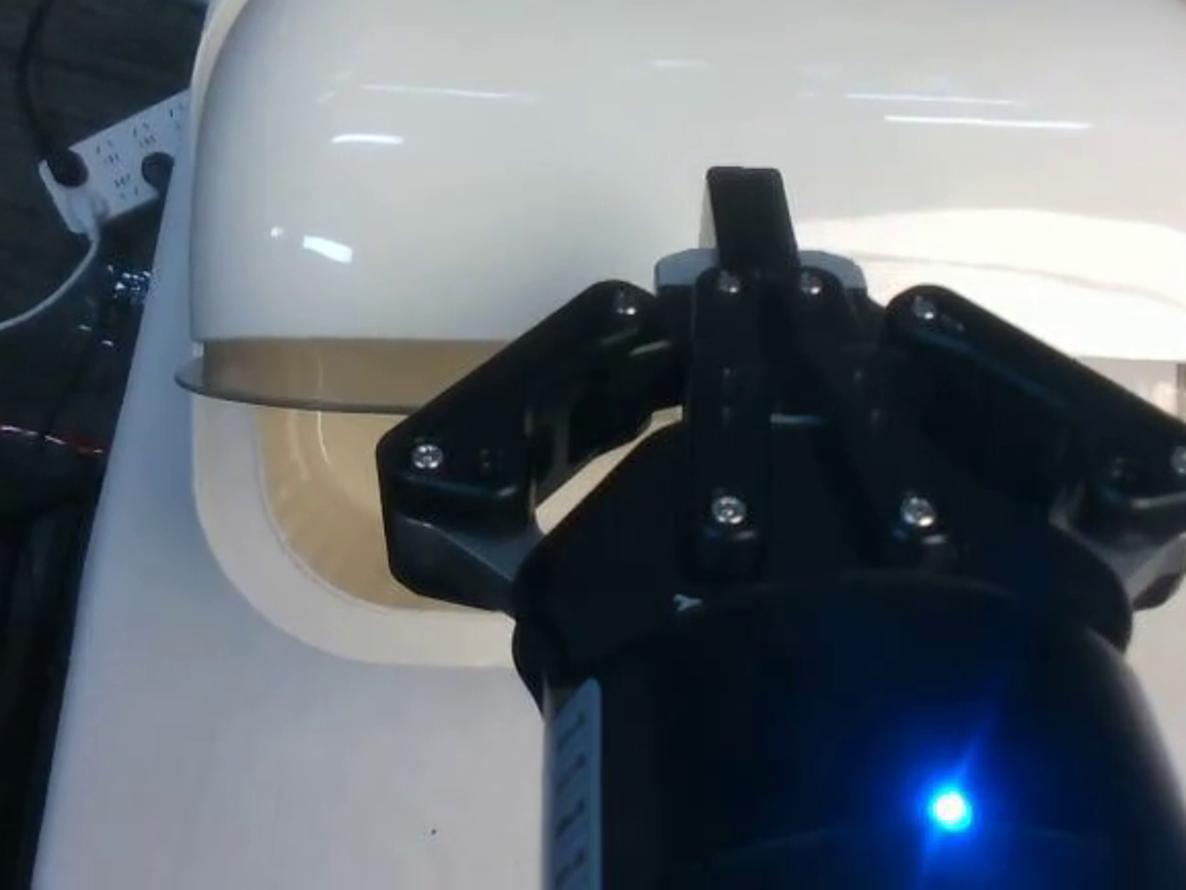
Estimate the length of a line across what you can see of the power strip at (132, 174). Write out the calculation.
Actual size ≈ 8.6 cm
Edge pixels: (109, 127), (147, 203)
Size in the image = √((147 - 109)² + (203 - 127)²) = 85 px
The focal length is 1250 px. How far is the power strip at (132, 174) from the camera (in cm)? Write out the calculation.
Depth = focal length × actual size / size in the image = 1250 × 8.6 / 85 = 126.5 cm
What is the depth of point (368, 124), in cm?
31.4
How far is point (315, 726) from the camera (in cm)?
59.4
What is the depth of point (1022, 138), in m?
0.320
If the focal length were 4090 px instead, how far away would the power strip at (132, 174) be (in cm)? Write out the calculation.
Depth = focal length × actual size / size in the image = 4090 × 8.6 / 85 = 413.8 cm
